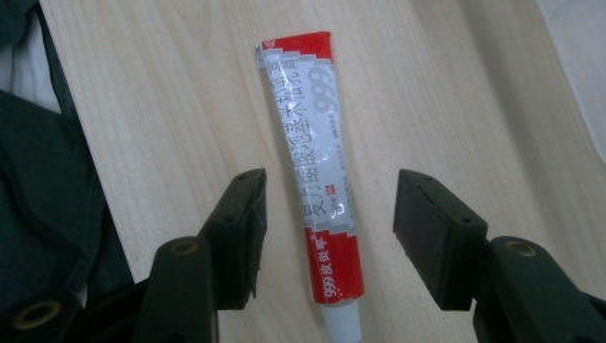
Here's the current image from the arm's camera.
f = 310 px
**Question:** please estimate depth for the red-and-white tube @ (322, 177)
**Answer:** It's about 12.8 centimeters away.

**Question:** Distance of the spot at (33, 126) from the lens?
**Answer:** 20.5 centimeters from the camera.

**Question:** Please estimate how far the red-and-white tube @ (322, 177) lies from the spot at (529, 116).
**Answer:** Around 10.6 centimeters, point to point.

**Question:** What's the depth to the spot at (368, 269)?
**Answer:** Estimated at 13.9 centimeters.

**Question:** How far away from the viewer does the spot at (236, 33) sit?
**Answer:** Roughly 14.1 centimeters.

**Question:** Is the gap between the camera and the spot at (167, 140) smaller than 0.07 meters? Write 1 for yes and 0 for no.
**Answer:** 0

